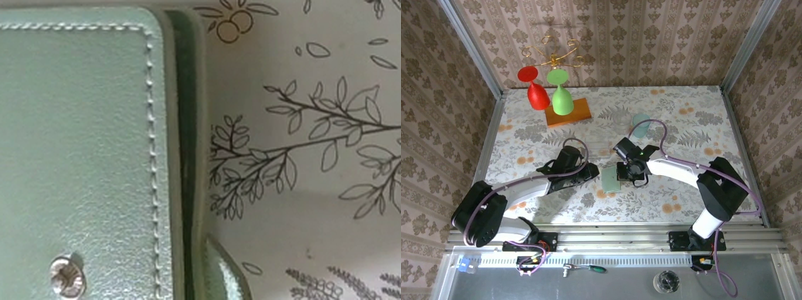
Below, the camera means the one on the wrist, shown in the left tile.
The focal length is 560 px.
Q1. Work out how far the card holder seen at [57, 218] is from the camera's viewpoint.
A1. About 122 mm.

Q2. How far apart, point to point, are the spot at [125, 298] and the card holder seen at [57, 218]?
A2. I get 23 mm.

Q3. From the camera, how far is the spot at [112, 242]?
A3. I'd say 116 mm.

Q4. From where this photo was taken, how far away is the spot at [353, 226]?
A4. Somewhere near 125 mm.

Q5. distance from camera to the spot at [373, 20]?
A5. Approximately 112 mm.

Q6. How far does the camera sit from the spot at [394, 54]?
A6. Around 112 mm.

